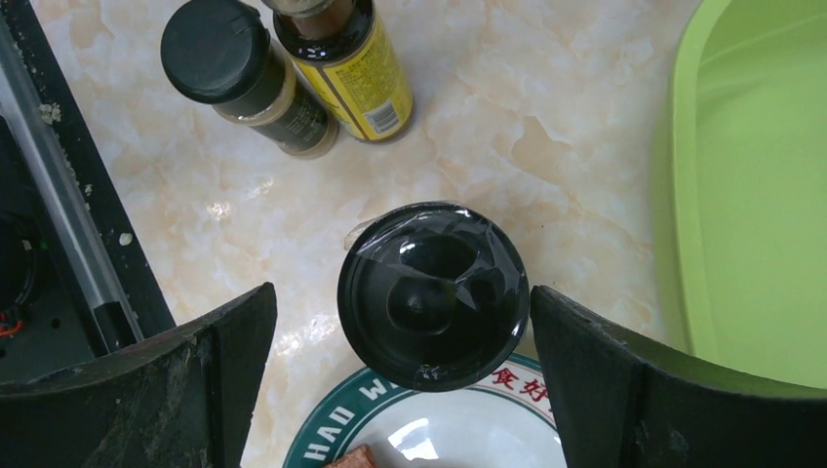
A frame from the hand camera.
To approach the black lid seen at x=432, y=280 from the side facing the round black-lidded jar seen at x=228, y=68, do I come in from the left or right, in the camera view?

left

Which side of the round black-lidded jar seen at x=228, y=68 would you tap to send it toward the middle of the picture, right or left?

left

